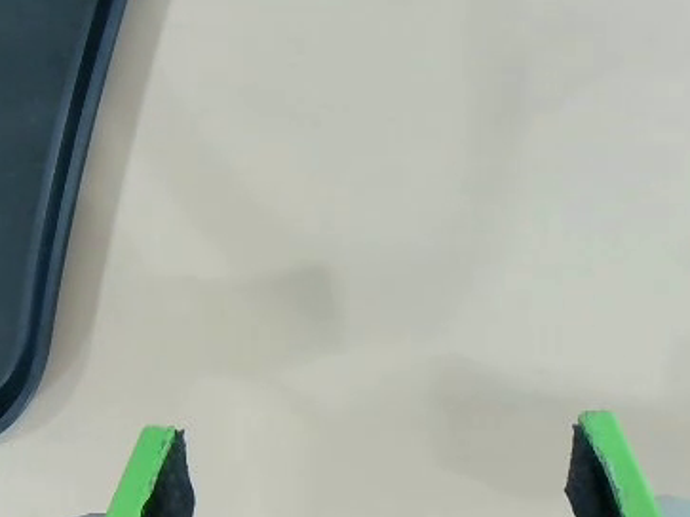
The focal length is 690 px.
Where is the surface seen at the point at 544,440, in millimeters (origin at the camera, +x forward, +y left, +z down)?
(275, -84, 77)

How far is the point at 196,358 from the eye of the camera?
0.260 m

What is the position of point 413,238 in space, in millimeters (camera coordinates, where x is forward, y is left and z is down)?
(260, -26, -8)

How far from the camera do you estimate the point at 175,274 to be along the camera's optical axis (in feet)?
0.836

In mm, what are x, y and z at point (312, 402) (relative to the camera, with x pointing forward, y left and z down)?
(265, 13, 56)

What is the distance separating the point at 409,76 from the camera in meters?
0.252

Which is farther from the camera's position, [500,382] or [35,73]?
[500,382]

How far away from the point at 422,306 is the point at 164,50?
0.139 m

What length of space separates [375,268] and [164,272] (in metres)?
0.080

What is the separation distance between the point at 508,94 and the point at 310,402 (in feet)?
0.466

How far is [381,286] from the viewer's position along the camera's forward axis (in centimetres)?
26.1

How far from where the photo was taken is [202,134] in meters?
0.249

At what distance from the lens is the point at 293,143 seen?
0.252m

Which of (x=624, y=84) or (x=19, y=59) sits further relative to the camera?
(x=624, y=84)

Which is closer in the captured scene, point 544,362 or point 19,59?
point 19,59

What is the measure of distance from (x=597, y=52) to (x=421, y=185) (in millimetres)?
91

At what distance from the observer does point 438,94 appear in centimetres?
25.3

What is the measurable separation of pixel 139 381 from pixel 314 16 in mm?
155

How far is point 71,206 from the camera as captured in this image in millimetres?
239

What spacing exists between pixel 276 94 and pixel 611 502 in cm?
19.0

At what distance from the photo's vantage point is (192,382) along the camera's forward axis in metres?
0.261
